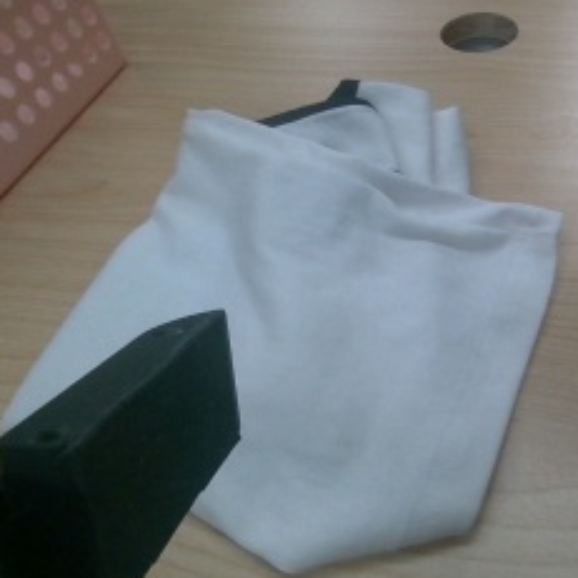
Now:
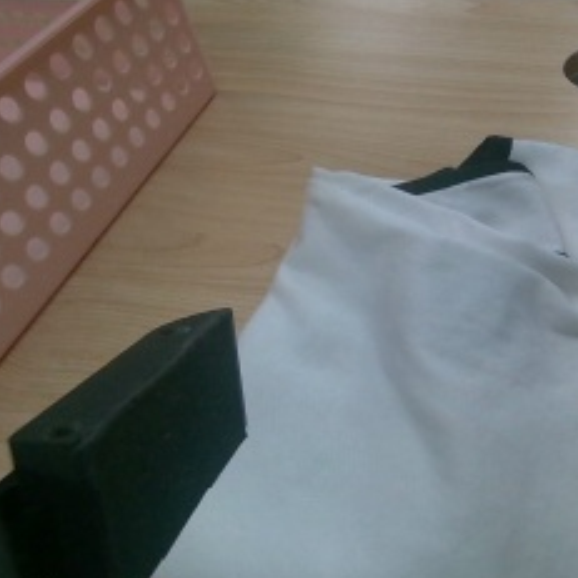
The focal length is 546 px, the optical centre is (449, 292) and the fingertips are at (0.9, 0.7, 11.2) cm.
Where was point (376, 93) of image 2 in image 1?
[272, 59]
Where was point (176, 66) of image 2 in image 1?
[81, 35]
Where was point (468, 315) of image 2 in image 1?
[306, 218]
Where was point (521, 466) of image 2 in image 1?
[339, 330]
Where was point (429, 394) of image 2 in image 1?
[266, 278]
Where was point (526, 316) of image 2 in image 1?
[359, 220]
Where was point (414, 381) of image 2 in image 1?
[256, 271]
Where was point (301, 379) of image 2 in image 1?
[167, 277]
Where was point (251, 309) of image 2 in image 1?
[133, 227]
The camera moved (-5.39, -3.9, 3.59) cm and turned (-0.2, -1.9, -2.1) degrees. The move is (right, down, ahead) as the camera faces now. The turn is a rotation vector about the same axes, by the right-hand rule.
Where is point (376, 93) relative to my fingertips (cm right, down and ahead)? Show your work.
Same point in image 1: (272, 59)
Lens distortion: small
Without the rotation = (272, 59) rotated by (0.2, 1.9, 2.1) degrees = (300, 53)
Disparity in x = 300 - 376 = -76 px
Pixels from centre = 300 - 449 = -149 px
Depth = (focal length × move right - pixels from centre × move ahead) / disparity = (546 × (-5.39) - (-149) × 3.59) / (-76) = (-2942.94 - (-534.91)) / (-76) = -2408.03 / (-76) = 31.7 cm
Right of the camera = (x - centre x) × depth / focal length = (376 - 449) × 31.7 / 546 = -4.2 cm
Down from the camera = (y - centre y) × depth / focal length = (93 - 292) × 31.7 / 546 = -11.6 cm
Offset = (right, down, depth) - fingertips = (-4.2, -11.6, 31.7) - (0.9, 0.7, 11.2) = (-5.1, -12.3, 20.5) cm
Between the fingers? no
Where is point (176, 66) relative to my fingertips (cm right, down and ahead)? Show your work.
Same point in image 1: (81, 35)
Lens distortion: small
Without the rotation = (81, 35) rotated by (0.2, 1.9, 2.1) degrees = (116, 25)
Disparity in x = 116 - 176 = -60 px
Pixels from centre = 116 - 449 = -333 px
Depth = (focal length × move right - pixels from centre × move ahead) / disparity = (546 × (-5.39) - (-333) × 3.59) / (-60) = (-2942.94 - (-1195.47)) / (-60) = -1747.47 / (-60) = 29.1 cm
Right of the camera = (x - centre x) × depth / focal length = (176 - 449) × 29.1 / 546 = -14.6 cm
Down from the camera = (y - centre y) × depth / focal length = (66 - 292) × 29.1 / 546 = -12.0 cm
Offset = (right, down, depth) - fingertips = (-14.6, -12.0, 29.1) - (0.9, 0.7, 11.2) = (-15.5, -12.7, 17.9) cm
Between the fingers? no
